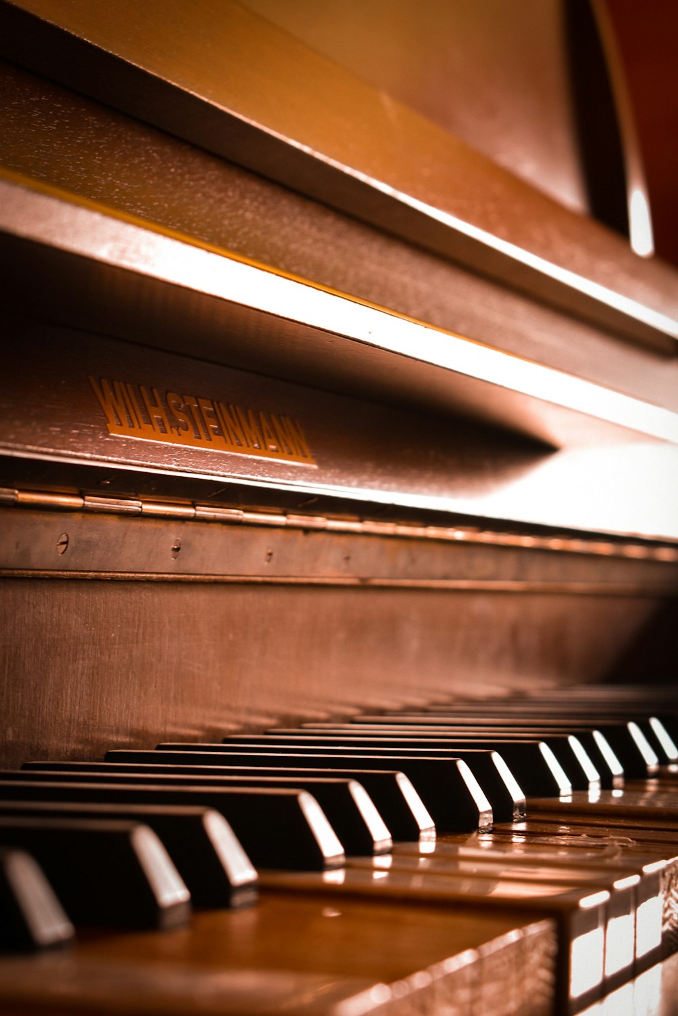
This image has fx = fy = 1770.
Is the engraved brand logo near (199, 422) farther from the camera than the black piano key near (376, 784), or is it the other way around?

Looks like the engraved brand logo.

